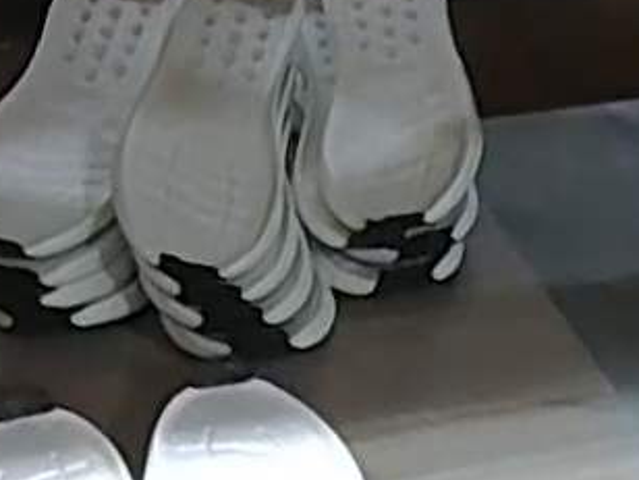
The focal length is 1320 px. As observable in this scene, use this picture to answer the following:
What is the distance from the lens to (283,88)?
0.900 metres

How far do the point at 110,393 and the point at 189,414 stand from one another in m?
0.100

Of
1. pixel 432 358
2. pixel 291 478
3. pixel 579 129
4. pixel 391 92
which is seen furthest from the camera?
pixel 579 129

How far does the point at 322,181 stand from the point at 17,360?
22.8cm

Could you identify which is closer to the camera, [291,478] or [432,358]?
[291,478]

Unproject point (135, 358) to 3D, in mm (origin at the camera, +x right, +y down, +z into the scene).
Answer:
(-114, 73, 817)

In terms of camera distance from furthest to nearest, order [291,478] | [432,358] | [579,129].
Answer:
[579,129]
[432,358]
[291,478]

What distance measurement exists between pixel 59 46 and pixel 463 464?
0.414m

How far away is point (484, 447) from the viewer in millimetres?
717

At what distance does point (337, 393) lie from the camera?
0.748 metres

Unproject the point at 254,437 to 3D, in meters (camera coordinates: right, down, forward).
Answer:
(-0.035, 0.106, 0.710)

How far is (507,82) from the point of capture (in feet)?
3.787

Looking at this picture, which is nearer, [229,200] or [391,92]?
[229,200]

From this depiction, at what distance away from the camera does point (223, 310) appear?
0.776m

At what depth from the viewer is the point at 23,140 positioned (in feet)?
2.845

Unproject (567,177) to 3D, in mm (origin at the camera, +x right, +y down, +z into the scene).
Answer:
(191, -48, 1017)

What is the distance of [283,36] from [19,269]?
250 millimetres

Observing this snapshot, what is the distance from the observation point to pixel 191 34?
2.904 feet

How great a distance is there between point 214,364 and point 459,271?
7.91 inches

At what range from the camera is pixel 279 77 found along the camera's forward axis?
0.883 m

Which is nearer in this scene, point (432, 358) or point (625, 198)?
point (432, 358)

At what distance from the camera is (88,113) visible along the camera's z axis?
89.4cm

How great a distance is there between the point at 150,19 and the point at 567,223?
332 mm
